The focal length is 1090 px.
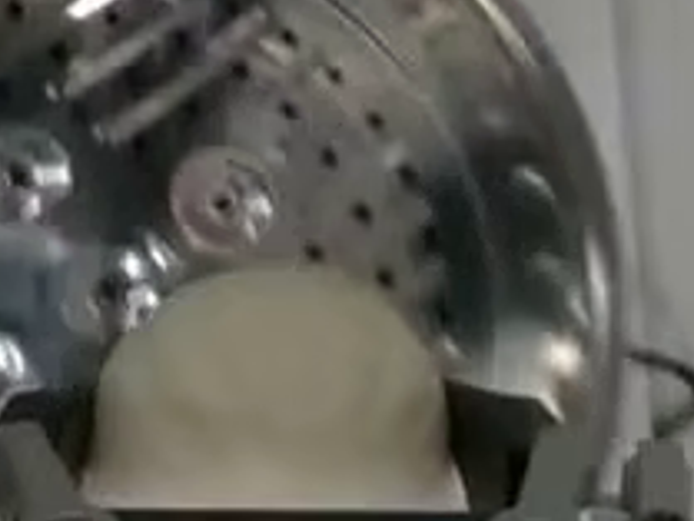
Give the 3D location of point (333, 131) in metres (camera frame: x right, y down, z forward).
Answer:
(-0.006, -0.049, 0.409)

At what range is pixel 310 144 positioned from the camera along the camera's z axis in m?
0.406

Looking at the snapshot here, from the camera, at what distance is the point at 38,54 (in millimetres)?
385

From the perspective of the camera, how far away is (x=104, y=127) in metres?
0.386

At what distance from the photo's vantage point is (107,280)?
1.220 feet

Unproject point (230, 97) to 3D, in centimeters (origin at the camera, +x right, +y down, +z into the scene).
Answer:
(-4.4, -6.1, 40.2)

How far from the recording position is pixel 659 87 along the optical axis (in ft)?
2.103

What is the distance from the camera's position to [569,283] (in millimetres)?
351

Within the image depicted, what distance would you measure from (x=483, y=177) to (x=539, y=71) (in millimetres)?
54

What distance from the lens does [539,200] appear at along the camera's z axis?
14.49 inches

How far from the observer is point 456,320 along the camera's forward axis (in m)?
0.401

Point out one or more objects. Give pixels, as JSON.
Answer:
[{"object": "bun", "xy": [263, 396]}]
